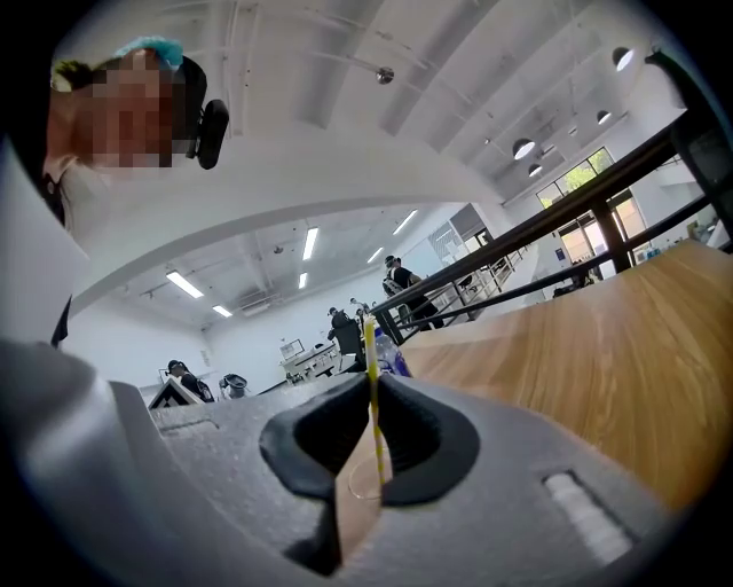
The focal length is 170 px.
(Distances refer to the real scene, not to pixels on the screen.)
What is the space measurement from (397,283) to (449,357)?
2150 mm

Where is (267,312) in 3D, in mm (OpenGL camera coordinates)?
(-3210, -724, -4993)

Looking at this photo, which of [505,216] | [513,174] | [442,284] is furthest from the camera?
[505,216]

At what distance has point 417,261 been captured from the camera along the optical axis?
5.823 m

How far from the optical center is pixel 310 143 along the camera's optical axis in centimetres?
177.7

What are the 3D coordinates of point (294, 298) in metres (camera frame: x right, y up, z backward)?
(-2.415, -0.298, -5.381)

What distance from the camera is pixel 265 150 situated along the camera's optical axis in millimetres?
1466

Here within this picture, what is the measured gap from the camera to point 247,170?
132.9 centimetres

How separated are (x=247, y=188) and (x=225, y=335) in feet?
16.319

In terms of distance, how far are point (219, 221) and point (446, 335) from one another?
1.798 m

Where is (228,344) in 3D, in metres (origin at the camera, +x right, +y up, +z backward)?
(-4.222, -1.654, -4.238)

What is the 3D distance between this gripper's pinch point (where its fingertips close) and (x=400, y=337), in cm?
140.3

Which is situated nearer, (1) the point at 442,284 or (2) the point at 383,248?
(1) the point at 442,284

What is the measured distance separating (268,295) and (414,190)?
4.992 metres

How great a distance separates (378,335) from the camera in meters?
0.431

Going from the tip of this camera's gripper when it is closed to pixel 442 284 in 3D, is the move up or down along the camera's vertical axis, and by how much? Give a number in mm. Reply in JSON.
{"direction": "up", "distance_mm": 78}

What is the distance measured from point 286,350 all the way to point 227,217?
14.923ft

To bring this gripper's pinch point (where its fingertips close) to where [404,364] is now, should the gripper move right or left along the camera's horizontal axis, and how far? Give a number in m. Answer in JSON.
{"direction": "right", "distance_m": 0.098}

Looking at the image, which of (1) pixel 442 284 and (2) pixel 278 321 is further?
(2) pixel 278 321

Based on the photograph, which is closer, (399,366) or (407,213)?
(399,366)

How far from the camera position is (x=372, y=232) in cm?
527.2

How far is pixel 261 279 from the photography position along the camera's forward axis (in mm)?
4526

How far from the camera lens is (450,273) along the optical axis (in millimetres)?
814

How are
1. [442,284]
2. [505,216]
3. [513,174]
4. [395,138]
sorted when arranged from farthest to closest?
[505,216] > [513,174] > [395,138] > [442,284]

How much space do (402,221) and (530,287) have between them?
5048 mm

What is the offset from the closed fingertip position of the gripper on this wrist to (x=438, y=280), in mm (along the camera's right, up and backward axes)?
(377, 102, -782)

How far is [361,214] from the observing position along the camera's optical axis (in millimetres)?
4320
